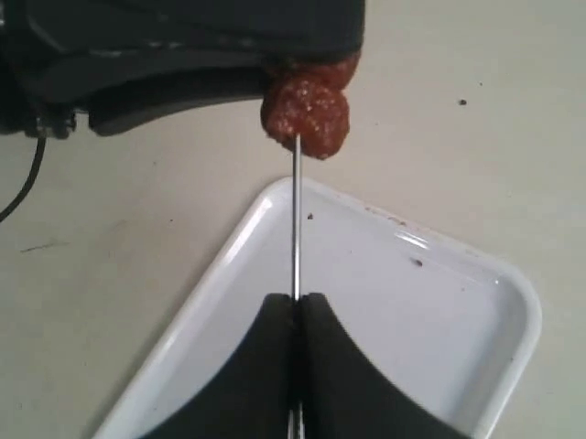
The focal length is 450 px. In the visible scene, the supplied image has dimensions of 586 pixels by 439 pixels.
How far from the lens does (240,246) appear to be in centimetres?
31.8

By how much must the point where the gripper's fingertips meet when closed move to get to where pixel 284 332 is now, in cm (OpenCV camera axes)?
(-0.3, -0.6, -2.6)

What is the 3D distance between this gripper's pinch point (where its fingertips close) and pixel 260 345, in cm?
3.3

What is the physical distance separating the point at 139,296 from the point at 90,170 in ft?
0.556

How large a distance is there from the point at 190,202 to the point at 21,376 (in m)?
0.192

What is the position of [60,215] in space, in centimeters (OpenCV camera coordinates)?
(-22.2, 1.3, 43.8)

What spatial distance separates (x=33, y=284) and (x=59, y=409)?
0.126 m

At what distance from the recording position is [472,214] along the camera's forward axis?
0.261 metres

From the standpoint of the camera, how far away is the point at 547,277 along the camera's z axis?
0.755 ft

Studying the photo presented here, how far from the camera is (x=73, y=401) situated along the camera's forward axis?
32.8cm

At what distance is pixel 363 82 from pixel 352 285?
0.524 ft

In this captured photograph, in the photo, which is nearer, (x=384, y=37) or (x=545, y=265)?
(x=545, y=265)

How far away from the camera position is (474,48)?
1.027ft

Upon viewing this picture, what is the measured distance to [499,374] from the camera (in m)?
0.214

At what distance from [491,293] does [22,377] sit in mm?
354

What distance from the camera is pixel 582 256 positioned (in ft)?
0.746

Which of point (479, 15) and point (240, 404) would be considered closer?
point (240, 404)

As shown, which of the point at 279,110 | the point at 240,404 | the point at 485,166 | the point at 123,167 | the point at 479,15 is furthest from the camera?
the point at 123,167

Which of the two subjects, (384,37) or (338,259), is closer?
(338,259)

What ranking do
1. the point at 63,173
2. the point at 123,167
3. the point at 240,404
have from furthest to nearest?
1. the point at 63,173
2. the point at 123,167
3. the point at 240,404

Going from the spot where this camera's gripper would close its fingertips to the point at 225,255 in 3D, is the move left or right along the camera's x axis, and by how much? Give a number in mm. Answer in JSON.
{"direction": "left", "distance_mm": 48}

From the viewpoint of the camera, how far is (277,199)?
0.324 metres

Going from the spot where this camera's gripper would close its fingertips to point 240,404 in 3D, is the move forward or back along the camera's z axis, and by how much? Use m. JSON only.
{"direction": "back", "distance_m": 0.051}

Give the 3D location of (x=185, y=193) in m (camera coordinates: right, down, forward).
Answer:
(-0.088, -0.007, 0.376)

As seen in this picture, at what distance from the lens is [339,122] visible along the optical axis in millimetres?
114

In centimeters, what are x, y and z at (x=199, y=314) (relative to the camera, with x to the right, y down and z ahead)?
(-6.3, 7.7, 30.8)

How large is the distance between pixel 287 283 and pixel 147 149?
21.4 cm
